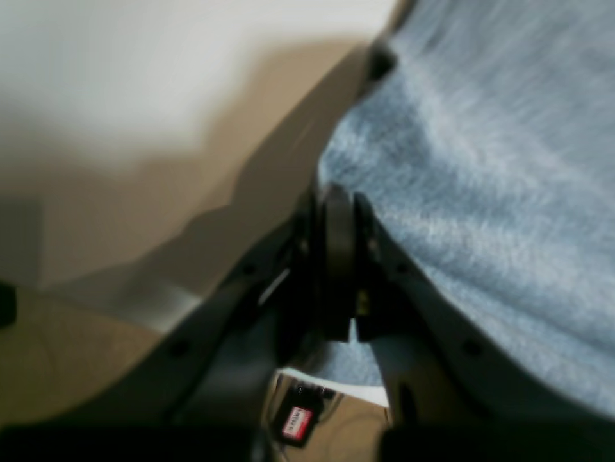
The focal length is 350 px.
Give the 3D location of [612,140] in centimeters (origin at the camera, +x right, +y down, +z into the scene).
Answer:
(15.5, -4.6, 16.6)

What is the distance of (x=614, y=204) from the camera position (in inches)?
6.66

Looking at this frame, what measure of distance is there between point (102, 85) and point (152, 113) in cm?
1.7

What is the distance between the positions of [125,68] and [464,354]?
13.2cm

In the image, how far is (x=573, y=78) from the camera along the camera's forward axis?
6.16 inches

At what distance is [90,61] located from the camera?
0.388 feet

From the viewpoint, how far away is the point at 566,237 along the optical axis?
0.167m

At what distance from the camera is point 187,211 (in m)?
0.137

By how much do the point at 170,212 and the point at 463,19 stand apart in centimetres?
14.3

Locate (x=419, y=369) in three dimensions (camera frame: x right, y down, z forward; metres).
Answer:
(0.023, 0.028, 0.068)

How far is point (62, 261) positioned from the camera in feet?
0.432

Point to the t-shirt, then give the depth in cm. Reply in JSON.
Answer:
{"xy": [521, 192], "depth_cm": 15.5}

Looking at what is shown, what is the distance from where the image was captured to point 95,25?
0.116m

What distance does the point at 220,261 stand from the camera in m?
0.144

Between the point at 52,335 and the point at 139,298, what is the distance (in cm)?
91.4

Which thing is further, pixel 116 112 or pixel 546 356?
pixel 546 356
